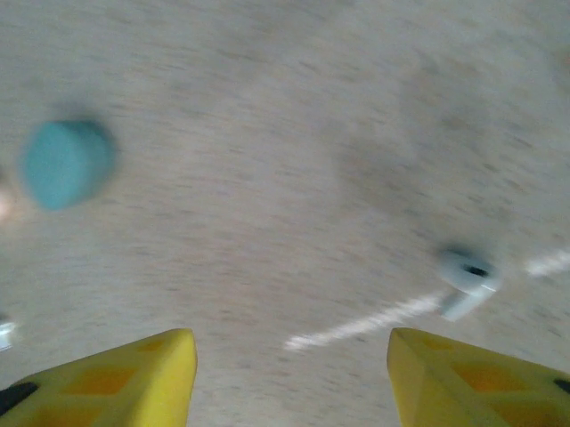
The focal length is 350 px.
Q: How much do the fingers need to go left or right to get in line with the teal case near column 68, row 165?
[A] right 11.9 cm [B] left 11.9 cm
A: [B]
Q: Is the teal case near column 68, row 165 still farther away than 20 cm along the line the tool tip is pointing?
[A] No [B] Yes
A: [A]
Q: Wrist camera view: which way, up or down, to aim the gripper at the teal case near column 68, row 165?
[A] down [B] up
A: [B]
